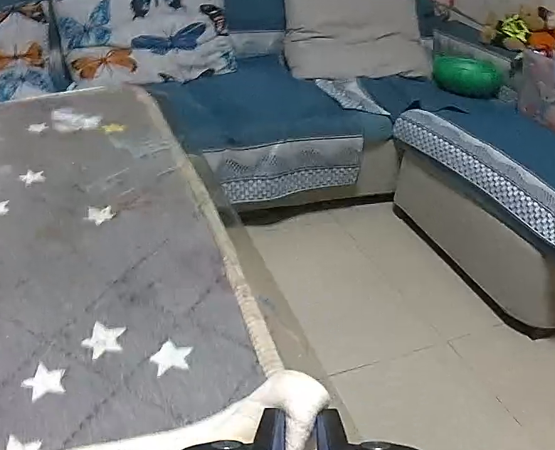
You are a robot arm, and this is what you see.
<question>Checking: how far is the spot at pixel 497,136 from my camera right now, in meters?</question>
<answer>Maybe 1.494 meters.</answer>
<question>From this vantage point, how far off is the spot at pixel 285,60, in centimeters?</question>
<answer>Roughly 203.3 centimeters.</answer>
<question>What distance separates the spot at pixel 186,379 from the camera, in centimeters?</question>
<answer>Depth: 24.2 centimeters.</answer>
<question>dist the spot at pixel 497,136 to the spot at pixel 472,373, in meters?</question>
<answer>They're about 0.738 meters apart.</answer>
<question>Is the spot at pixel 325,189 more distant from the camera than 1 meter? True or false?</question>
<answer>True.</answer>
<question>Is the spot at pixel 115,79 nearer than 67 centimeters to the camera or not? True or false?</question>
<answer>False.</answer>
